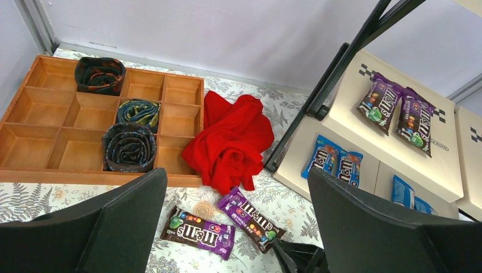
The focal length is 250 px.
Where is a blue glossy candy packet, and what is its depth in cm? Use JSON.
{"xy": [402, 191], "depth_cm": 57.3}
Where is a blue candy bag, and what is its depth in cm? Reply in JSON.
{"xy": [327, 149], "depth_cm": 58.4}
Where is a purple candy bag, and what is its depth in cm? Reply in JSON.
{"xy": [191, 230], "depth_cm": 42.9}
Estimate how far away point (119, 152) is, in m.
0.443
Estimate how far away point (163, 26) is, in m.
0.580
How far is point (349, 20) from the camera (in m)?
0.571
